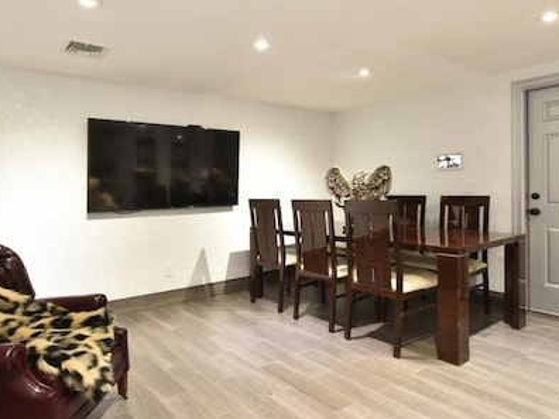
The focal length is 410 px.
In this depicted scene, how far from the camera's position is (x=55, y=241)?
11.3ft

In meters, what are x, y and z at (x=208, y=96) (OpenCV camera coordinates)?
(-0.79, -1.23, 4.36)

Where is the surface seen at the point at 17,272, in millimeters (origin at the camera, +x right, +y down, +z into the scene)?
(-1487, 359, 2220)

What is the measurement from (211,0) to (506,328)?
3.35 metres

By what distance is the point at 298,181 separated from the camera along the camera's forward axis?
17.4ft

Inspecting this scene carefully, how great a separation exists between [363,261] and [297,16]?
1.77 metres

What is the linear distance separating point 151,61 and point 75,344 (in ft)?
7.38

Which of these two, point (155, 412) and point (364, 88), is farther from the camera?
point (364, 88)

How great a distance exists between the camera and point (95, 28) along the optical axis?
2476 mm

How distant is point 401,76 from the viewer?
3.94 metres

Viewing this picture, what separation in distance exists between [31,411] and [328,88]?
3.69 metres

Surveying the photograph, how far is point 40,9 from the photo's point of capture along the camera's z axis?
2.15 meters

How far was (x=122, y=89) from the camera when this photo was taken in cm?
376

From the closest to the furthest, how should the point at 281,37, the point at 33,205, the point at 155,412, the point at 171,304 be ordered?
the point at 155,412
the point at 281,37
the point at 33,205
the point at 171,304

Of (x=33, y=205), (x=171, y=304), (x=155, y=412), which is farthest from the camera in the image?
(x=171, y=304)

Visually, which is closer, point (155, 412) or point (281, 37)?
point (155, 412)

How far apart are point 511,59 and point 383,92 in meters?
1.27

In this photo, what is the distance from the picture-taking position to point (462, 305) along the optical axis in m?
2.87

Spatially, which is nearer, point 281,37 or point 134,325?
point 281,37

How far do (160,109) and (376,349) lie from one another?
9.54 feet

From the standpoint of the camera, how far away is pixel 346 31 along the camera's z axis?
2.73m

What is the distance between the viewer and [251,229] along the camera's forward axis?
4.32 m

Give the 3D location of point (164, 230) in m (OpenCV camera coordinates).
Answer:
(-1.18, 0.21, 4.11)
